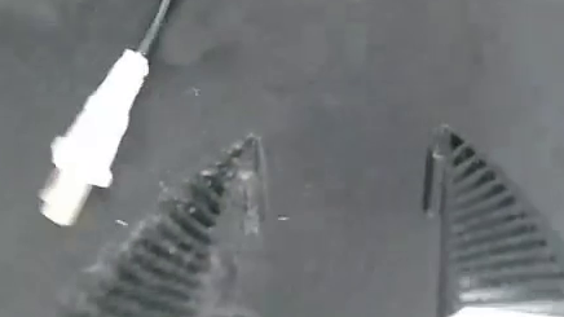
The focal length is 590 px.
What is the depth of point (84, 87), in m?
0.183
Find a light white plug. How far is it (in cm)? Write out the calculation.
Location: (84, 153)
Endpoints: (61, 224), (115, 62)
Size in the image = sqrt((115 - 61)**2 + (224 - 62)**2) = 171 px
Physical size ~ 5.4 cm
Distance = focal length * physical size / size in the image = 590 * 5.4 / 171 = 18.6 cm
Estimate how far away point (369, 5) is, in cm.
22.0
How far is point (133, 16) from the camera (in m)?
0.185
